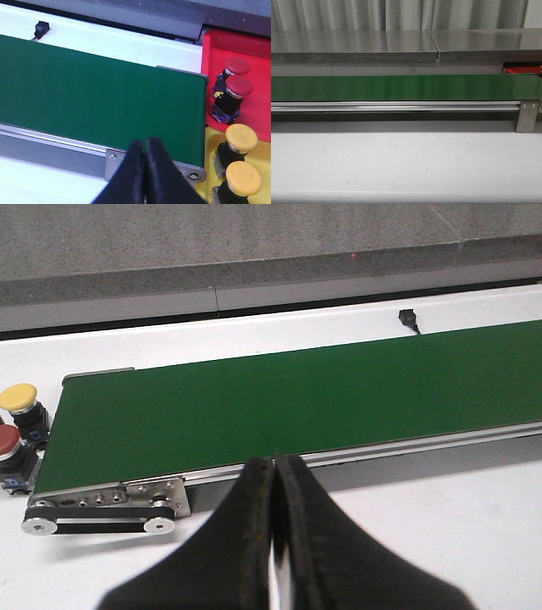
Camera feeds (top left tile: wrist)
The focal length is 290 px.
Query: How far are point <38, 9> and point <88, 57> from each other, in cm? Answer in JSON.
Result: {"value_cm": 27.5}
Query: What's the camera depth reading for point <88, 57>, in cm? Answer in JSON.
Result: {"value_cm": 41.8}
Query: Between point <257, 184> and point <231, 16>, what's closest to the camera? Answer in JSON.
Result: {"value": "point <257, 184>"}
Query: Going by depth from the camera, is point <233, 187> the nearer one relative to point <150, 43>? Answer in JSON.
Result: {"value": true}
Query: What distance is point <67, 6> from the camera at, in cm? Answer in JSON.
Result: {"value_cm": 59.2}
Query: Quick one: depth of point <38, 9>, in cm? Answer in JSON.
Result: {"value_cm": 61.4}
